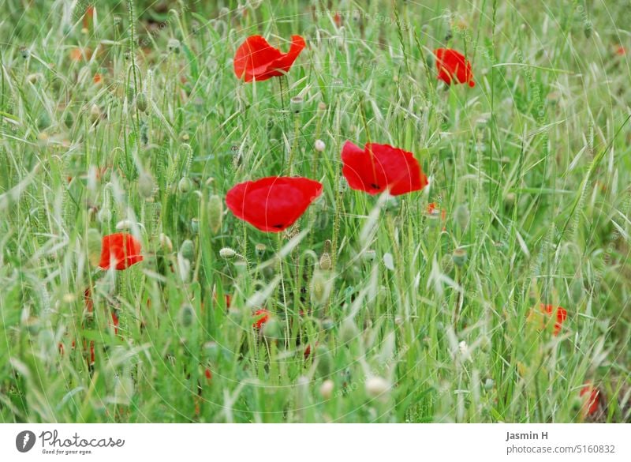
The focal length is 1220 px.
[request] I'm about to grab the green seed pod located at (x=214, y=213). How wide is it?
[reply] 1.0 cm
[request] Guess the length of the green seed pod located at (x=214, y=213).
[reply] 2.7 cm
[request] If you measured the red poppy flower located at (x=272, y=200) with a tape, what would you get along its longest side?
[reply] 5.9 cm
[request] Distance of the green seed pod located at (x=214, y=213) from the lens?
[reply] 82.2 cm
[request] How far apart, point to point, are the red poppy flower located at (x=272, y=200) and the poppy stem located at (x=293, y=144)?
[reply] 12.0 cm
